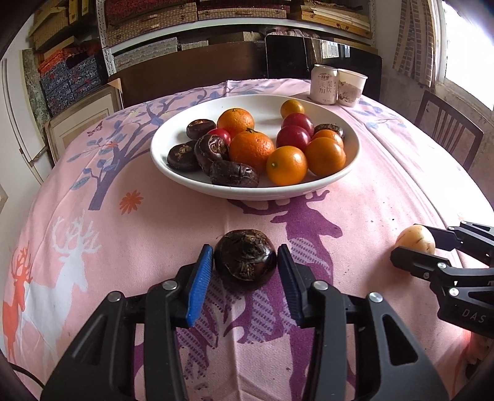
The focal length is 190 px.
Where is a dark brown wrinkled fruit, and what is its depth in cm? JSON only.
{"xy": [244, 254], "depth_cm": 10.9}
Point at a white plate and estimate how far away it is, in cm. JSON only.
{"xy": [263, 107], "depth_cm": 29.9}
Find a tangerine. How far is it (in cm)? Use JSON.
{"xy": [326, 158], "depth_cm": 15.0}
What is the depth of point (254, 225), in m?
0.157
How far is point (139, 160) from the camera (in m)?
0.236
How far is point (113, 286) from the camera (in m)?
0.120
